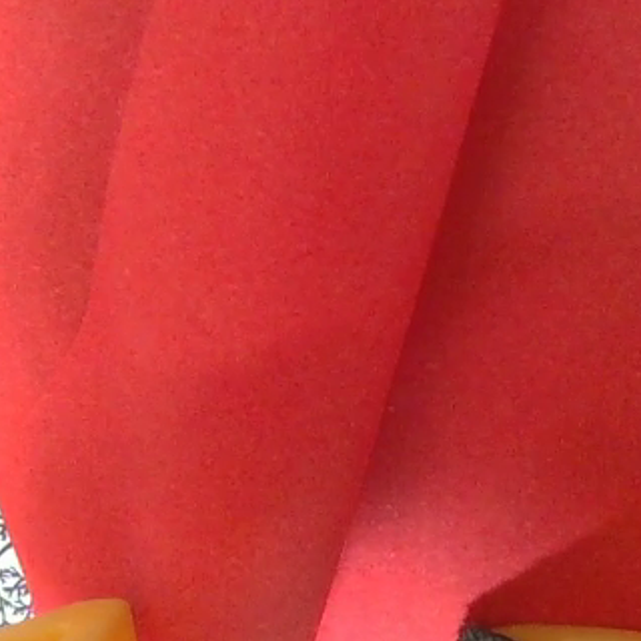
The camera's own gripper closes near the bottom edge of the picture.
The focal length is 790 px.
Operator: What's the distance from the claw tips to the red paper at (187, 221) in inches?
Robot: It's 2.1in.
